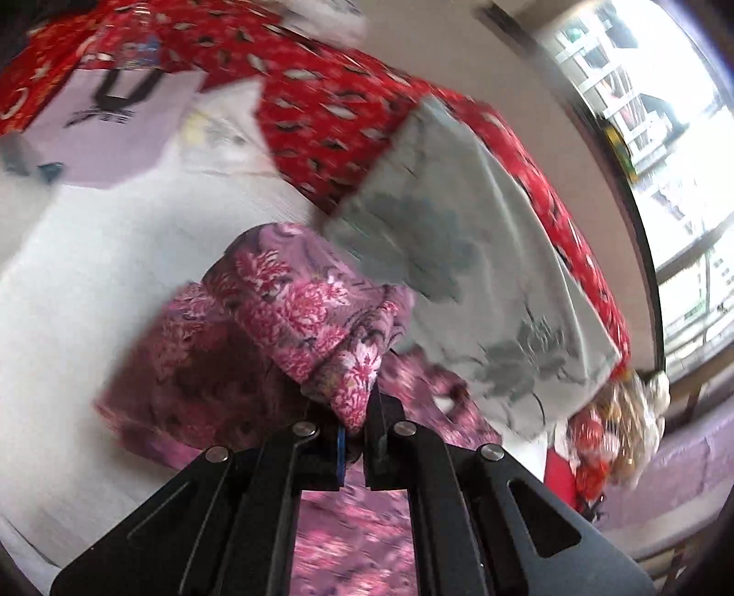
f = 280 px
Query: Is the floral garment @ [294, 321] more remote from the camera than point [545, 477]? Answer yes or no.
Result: No
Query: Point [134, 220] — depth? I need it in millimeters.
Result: 225 millimeters
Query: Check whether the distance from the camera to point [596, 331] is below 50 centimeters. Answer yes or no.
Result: Yes
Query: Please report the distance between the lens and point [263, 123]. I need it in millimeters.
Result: 349 millimeters
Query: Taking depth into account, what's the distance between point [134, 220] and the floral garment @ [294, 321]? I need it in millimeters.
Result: 266 millimeters
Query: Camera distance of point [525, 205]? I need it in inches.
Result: 10.9 inches
